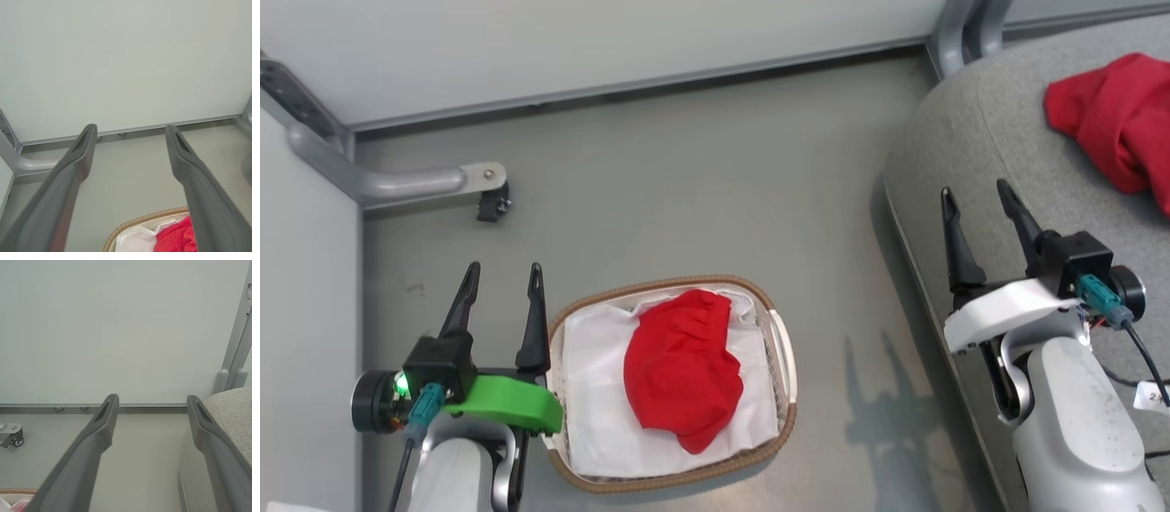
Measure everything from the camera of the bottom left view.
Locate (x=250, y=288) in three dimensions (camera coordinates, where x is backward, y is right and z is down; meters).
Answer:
(-0.414, 0.333, -0.263)

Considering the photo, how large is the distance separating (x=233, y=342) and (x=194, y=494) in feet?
1.473

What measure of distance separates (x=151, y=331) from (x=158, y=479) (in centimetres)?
45.2

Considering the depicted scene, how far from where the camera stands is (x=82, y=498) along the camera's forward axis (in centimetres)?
6.4

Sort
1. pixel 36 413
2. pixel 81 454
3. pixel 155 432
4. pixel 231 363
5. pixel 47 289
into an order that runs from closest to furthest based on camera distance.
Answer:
pixel 81 454 < pixel 47 289 < pixel 231 363 < pixel 155 432 < pixel 36 413

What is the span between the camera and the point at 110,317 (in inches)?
19.76

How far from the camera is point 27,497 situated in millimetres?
391

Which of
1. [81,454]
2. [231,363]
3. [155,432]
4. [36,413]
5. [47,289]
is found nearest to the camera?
[81,454]

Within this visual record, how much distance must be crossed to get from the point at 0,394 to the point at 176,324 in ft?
2.334

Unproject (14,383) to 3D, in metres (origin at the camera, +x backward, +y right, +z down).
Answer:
(-0.682, -0.411, -0.010)

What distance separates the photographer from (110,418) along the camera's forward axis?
0.092 metres

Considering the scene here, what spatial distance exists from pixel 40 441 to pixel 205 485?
2.023ft

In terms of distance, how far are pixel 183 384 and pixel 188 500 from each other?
373 mm

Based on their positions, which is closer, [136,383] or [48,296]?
[48,296]

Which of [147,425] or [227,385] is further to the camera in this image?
[147,425]

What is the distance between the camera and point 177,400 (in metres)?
0.658

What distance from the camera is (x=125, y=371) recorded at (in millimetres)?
603

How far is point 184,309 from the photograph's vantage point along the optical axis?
46.7 cm

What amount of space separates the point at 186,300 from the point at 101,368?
13.33 inches

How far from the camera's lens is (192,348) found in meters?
0.529

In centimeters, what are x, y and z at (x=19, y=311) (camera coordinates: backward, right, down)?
(-51.8, -30.4, -21.5)

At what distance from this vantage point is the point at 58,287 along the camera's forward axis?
0.470 m

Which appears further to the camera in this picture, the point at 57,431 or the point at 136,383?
the point at 57,431
